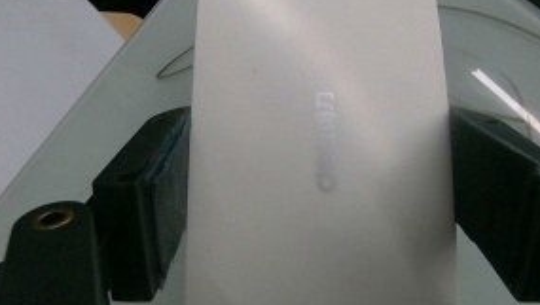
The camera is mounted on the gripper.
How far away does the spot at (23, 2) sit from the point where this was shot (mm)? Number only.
455
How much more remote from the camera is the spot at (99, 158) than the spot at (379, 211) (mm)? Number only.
98
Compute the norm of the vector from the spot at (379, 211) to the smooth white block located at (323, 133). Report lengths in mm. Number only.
21
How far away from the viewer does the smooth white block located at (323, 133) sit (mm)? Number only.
93
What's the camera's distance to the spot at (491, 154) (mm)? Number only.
79
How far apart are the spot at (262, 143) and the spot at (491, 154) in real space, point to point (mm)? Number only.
47
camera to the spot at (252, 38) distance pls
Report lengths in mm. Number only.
95
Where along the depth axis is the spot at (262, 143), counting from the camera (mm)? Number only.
93
